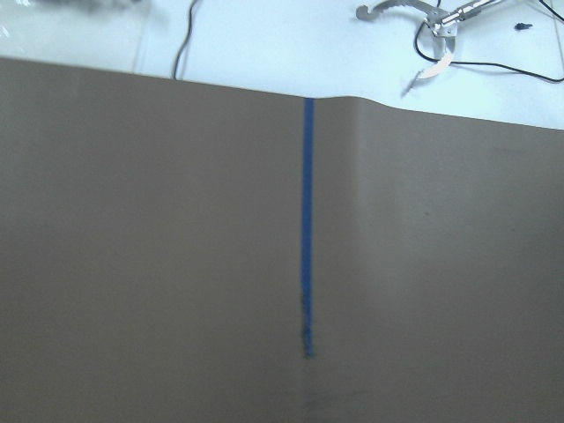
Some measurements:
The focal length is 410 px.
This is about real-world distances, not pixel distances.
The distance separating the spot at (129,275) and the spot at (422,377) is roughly 27.3 centimetres.
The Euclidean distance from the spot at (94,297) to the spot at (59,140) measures 15.6 centimetres.
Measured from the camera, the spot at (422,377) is 35.9 centimetres away.
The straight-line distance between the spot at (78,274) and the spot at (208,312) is 11.7 centimetres.
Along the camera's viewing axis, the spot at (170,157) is 39.8 centimetres out.
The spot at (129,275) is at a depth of 36.0 centimetres.
